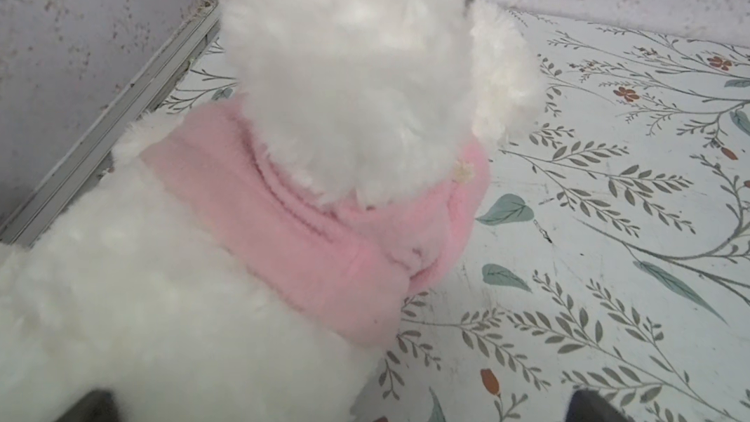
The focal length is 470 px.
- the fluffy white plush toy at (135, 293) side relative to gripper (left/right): left
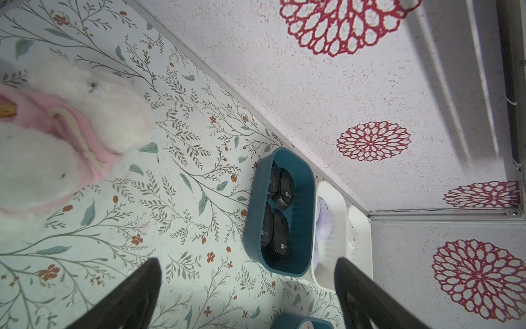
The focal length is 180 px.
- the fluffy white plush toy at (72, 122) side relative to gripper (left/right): left
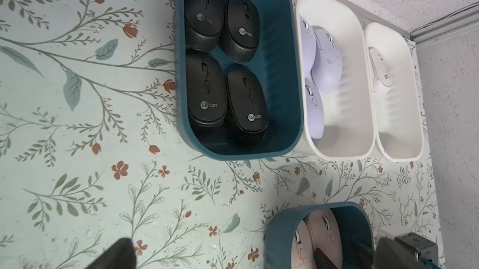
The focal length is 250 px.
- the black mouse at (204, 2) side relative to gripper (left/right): left
